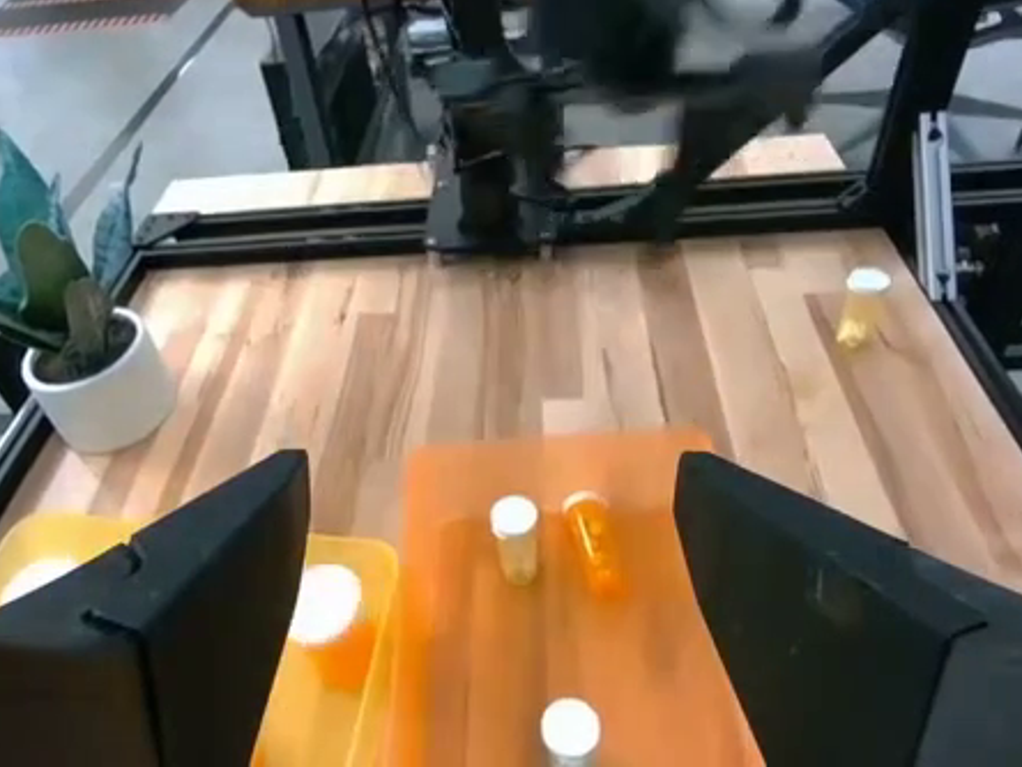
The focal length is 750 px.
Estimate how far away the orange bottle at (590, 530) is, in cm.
47.2
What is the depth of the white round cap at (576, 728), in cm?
34.2
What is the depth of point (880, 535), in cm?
7.8
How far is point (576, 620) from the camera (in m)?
0.452
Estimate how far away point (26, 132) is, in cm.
330.9
